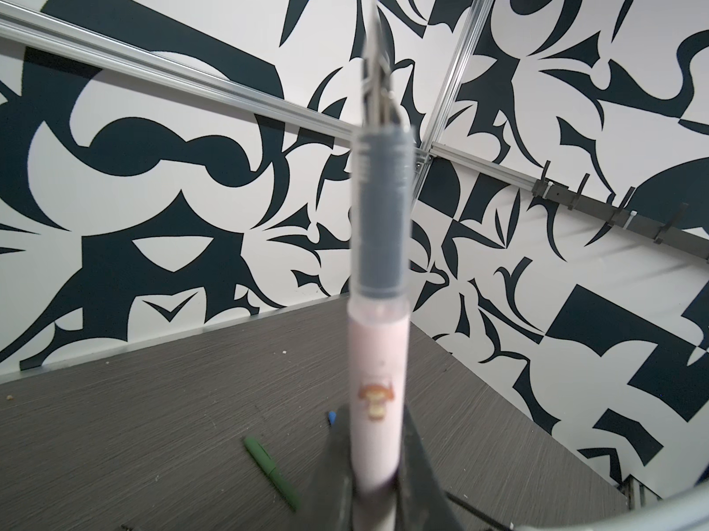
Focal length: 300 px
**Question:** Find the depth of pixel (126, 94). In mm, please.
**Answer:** It's about 388 mm away.

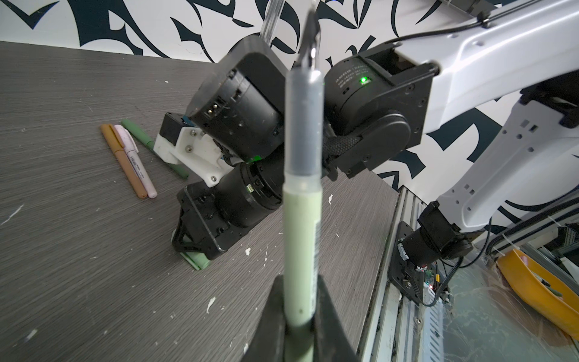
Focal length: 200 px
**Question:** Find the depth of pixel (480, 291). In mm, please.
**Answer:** It's about 492 mm away.

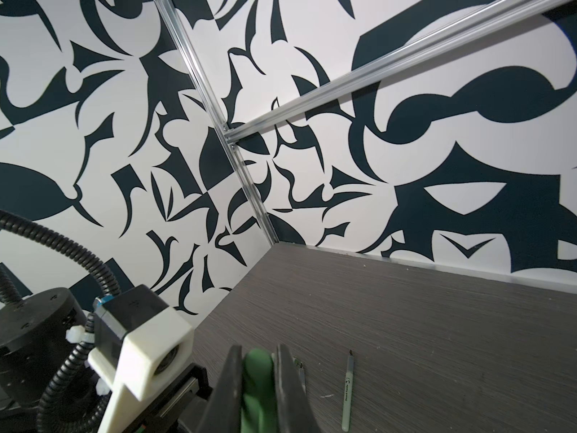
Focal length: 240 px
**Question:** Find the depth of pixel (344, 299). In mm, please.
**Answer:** It's about 588 mm away.

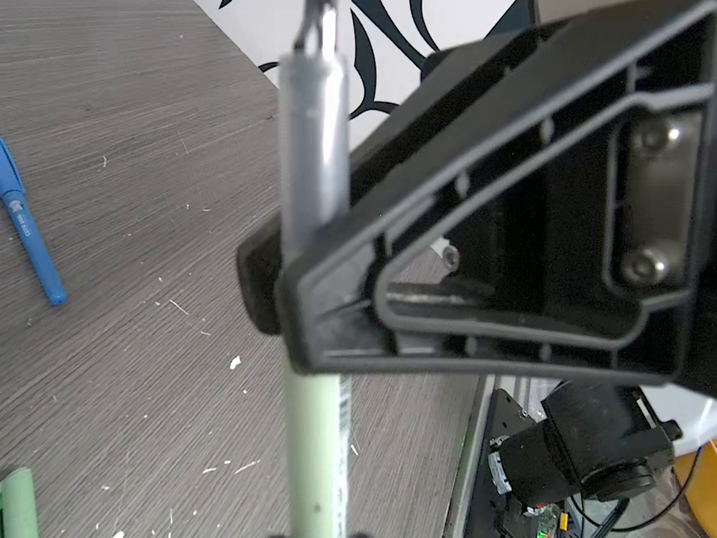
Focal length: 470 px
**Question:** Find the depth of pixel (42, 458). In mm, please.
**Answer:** It's about 224 mm away.

